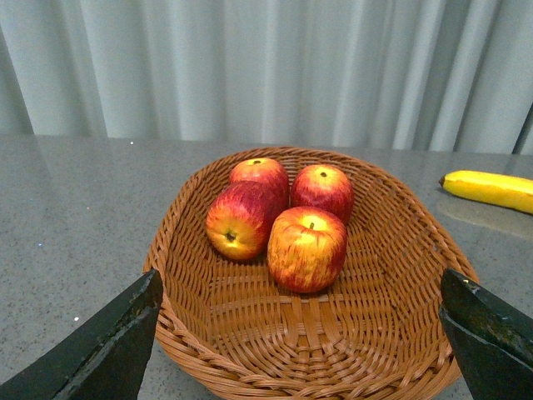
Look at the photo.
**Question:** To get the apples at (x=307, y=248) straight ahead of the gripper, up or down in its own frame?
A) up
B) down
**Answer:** B) down

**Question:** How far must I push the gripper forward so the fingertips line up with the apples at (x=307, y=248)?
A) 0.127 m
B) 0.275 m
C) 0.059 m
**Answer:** A) 0.127 m

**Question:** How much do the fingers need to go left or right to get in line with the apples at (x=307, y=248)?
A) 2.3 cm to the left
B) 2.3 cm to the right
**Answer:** B) 2.3 cm to the right

